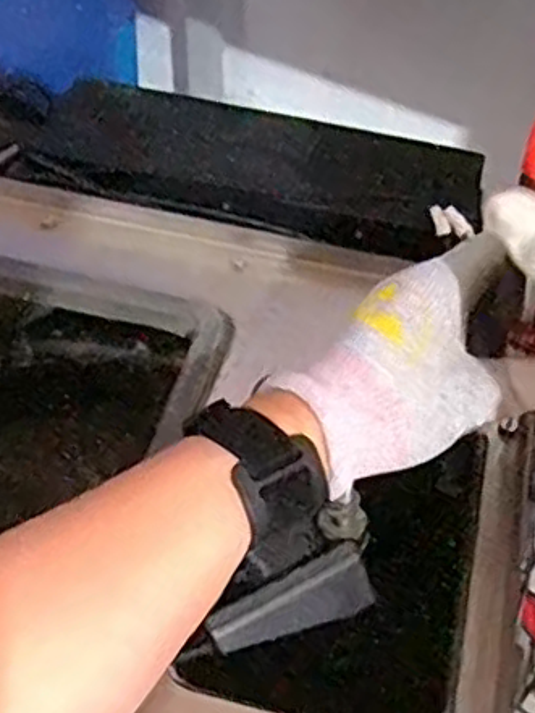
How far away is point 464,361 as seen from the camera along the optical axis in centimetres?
35.5

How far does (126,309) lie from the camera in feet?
1.534

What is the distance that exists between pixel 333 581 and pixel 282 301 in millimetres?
169

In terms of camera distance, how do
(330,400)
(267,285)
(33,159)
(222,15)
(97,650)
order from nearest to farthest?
(97,650) → (330,400) → (267,285) → (33,159) → (222,15)

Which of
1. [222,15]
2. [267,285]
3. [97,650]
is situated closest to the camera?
[97,650]

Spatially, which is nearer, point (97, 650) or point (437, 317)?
point (97, 650)

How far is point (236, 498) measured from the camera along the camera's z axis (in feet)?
1.081

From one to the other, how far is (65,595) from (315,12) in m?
1.207

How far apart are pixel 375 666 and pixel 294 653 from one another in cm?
4.0

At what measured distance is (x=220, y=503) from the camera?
12.83 inches

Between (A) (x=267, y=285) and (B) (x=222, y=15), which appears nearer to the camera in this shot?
(A) (x=267, y=285)

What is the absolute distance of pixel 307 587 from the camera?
1.184 ft

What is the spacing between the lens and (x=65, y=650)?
29.5 cm

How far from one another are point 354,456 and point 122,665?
0.372ft

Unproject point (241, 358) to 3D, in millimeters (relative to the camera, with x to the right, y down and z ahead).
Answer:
(-13, 1, 464)

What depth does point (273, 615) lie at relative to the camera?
1.172 ft

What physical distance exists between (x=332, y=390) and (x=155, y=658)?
0.384ft

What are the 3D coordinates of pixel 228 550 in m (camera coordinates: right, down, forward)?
(-0.014, 0.070, 0.330)

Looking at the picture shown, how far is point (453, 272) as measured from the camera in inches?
14.48

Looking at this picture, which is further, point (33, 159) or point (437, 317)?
point (33, 159)

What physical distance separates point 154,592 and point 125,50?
3.850ft

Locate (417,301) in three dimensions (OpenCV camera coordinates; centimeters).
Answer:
(6.0, -2.2, 35.8)

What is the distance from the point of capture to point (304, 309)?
47.7cm
